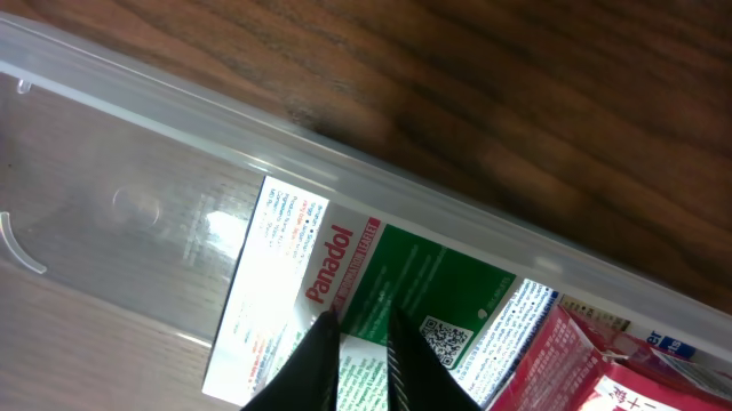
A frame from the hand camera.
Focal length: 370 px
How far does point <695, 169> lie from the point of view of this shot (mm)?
~149 mm
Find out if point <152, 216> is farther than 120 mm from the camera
yes
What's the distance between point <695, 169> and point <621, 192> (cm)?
~3.0 cm
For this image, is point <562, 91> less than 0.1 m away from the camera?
no
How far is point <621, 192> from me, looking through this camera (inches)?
~6.0 in
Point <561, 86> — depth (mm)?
~142 mm
